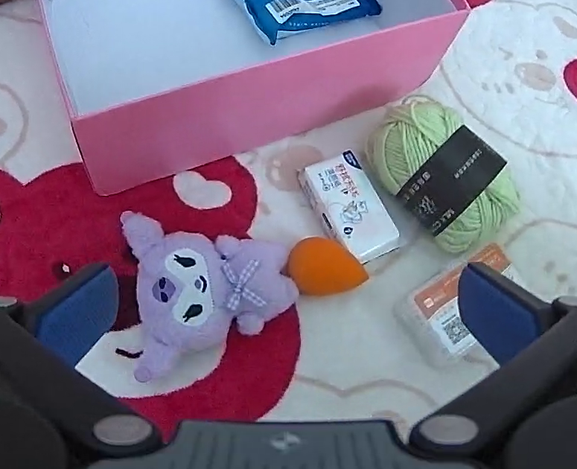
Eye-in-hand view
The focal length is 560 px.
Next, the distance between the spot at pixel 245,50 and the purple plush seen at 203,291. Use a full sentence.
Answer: The distance of the spot at pixel 245,50 from the purple plush seen at 203,291 is about 21.3cm.
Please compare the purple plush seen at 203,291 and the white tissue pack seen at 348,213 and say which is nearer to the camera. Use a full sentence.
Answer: Comparing how far the purple plush seen at 203,291 and the white tissue pack seen at 348,213 are from the camera, the nearer is the purple plush.
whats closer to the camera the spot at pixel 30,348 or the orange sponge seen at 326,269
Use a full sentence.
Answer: Of the spot at pixel 30,348 and the orange sponge seen at 326,269, the camera is closer to the spot at pixel 30,348.
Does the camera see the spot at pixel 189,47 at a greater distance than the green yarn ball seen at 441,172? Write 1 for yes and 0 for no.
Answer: 1
